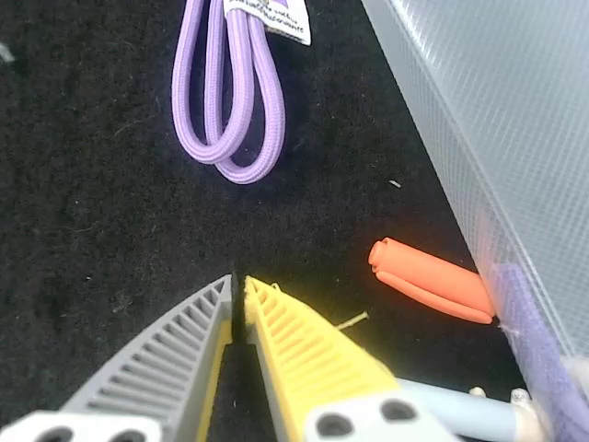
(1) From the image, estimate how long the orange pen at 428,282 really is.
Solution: 1.6 in
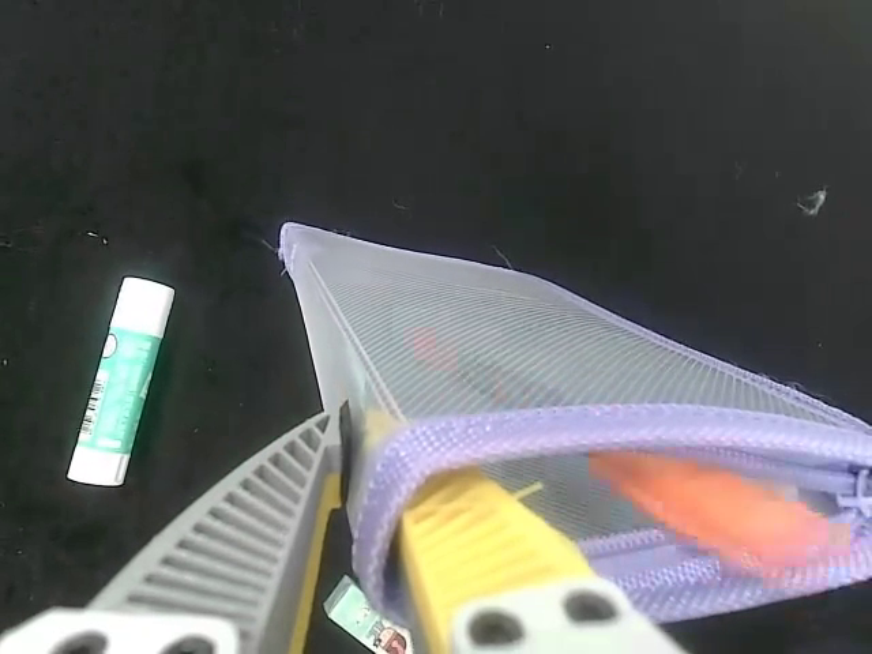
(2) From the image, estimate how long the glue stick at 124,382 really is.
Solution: 3.2 in
